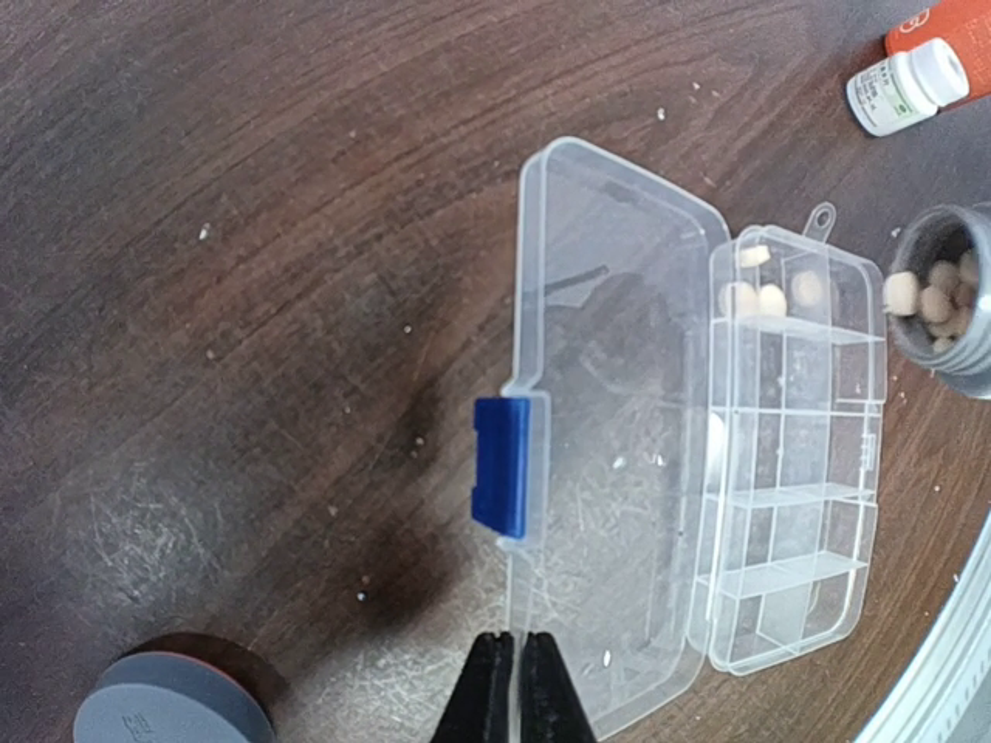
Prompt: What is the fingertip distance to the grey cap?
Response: 81 millimetres

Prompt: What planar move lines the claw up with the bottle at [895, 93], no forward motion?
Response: 151 millimetres right / 133 millimetres up

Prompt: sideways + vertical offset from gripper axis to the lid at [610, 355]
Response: 23 millimetres right / 42 millimetres up

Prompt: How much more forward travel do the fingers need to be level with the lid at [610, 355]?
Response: 55 millimetres

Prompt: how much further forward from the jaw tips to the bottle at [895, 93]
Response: 119 millimetres

